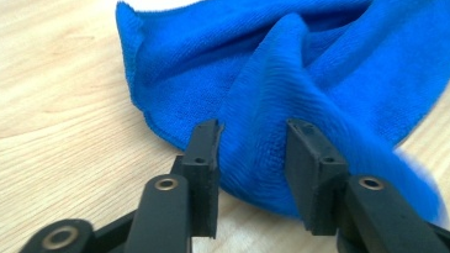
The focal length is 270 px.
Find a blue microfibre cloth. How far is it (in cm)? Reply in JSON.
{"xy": [332, 52], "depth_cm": 17.0}
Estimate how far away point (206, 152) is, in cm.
8.2
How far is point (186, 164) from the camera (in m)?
0.076
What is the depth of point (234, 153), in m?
0.124
